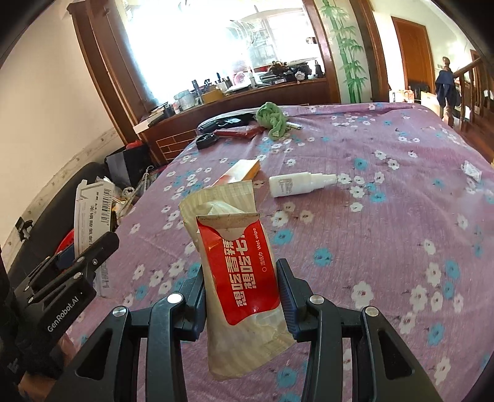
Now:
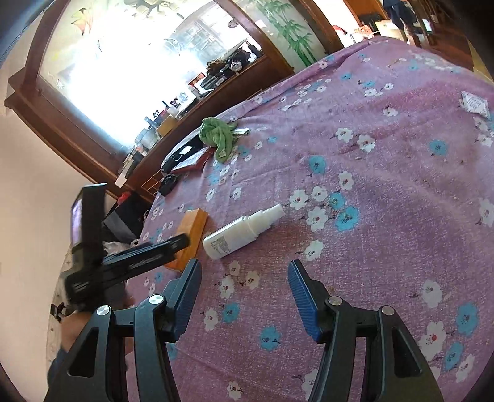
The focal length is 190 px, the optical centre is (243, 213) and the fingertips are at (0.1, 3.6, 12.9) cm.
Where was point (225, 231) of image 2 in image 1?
[293, 175]
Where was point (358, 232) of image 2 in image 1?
[385, 205]
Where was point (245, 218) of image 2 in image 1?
[310, 173]
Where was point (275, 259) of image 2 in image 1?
[326, 206]
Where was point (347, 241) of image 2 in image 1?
[378, 207]
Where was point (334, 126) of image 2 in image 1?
[373, 148]
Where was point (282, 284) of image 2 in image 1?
[332, 222]
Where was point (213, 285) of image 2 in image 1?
[264, 216]
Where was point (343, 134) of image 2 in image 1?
[379, 154]
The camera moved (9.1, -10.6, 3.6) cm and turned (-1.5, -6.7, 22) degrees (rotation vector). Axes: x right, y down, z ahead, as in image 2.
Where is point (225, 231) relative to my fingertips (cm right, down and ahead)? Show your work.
Match in image 1: (293, 175)
Lens distortion: small
Corrected for the turn = (293, 175) rotated by (1.5, 6.7, -22) degrees = (298, 148)
Disparity in y = 148 - 231 = -83 px
Pixels from centre = 148 - 213 = -65 px
Depth = (focal length * move down - pixels from centre * move ahead) / disparity = (190 * (-10.6) - (-65) * 3.6) / (-83) = (-2014 - (-234)) / (-83) = -1780 / (-83) = 21.4 cm
Right of the camera = (x - centre x) * depth / focal length = (225 - 243) * 21.4 / 190 = -2.0 cm
Down from the camera = (y - centre y) * depth / focal length = (231 - 213) * 21.4 / 190 = 2.0 cm
Offset = (right, down, depth) - fingertips = (-2.0, 2.0, 21.4) - (0.1, 3.6, 12.9) = (-2.1, -1.6, 8.5) cm
If I closed now, would that point be between the fingertips? no
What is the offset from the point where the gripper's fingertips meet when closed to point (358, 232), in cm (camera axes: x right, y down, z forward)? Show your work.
Match in image 1: (385, 205)
Lens distortion: too large to triangulate
Depth: about 13.9 cm
Right of the camera: about 9.8 cm
Down from the camera: about 1.6 cm
Offset = (right, down, depth) - fingertips = (9.8, 1.6, 13.9) - (0.1, 3.6, 12.9) = (9.7, -2.0, 1.0) cm
If I closed now, would that point be between the fingertips? no
